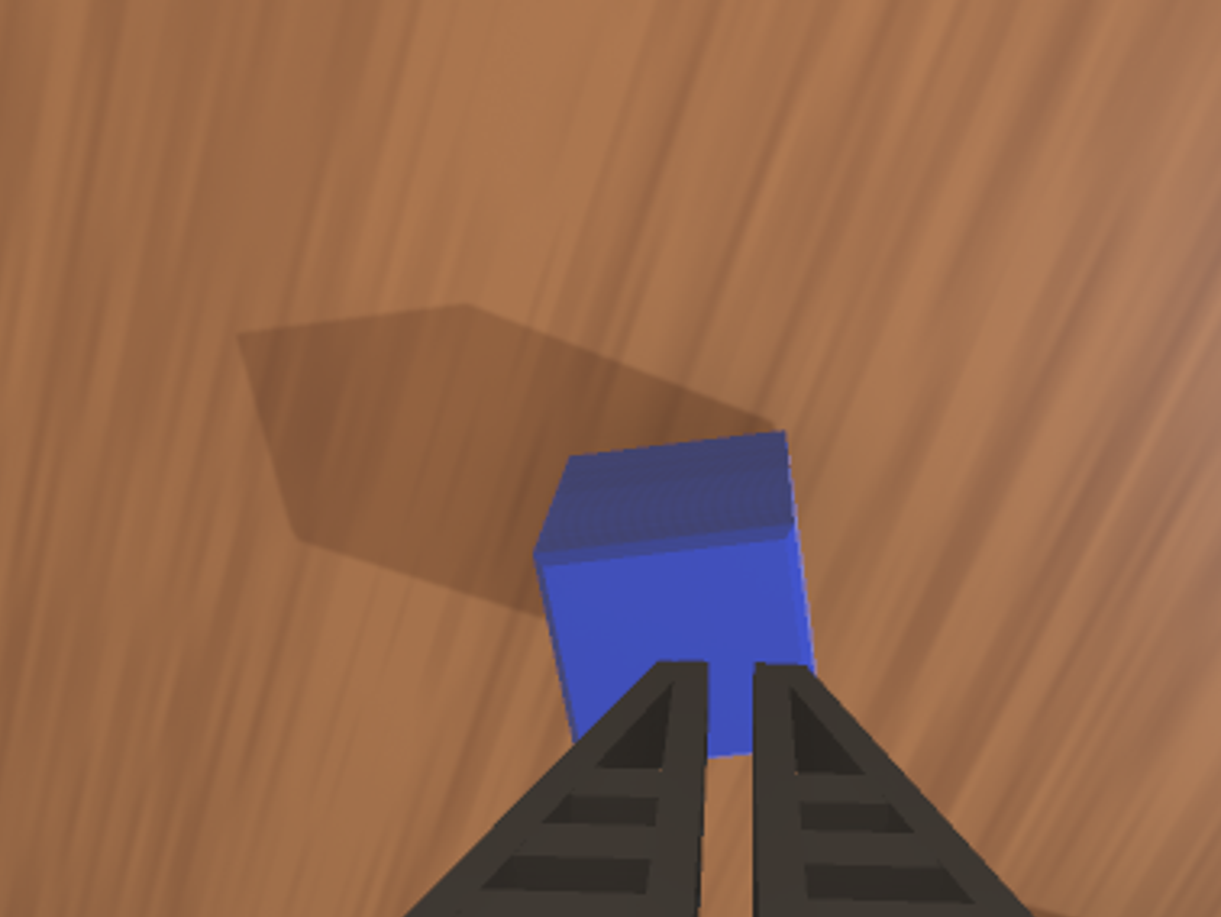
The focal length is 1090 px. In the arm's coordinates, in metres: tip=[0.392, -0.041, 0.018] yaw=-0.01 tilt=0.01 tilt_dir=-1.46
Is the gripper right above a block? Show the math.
Block: at (676, 576)
Where the gripper would land: (737, 386)
Gap right in the picture ~ -0.007 m
Gap up in the picture ~ -0.015 m
Picture right, in the arm's axes = (cos(yaw), sin(yaw)) = (cos(-0.01), sin(-0.01)) = (1.000, -0.010)
Picture up, in the arm's axes = (-sin(yaw), cos(yaw)) = (0.010, 1.000)
Move = gap right * picture right + gap up * picture up = -0.007 * (1.000, -0.010) + (-0.015) * (0.010, 1.000) = (-0.007, -0.015) m
New position = tip + move = (0.392, -0.041) + (-0.007, -0.015) = (0.385, -0.056) m
Length of the move = sqrt((-0.007)**2 + (-0.015)**2) = 0.017 m
Lined up (within 0.02 m)? 0.017 < 0.02, so yes
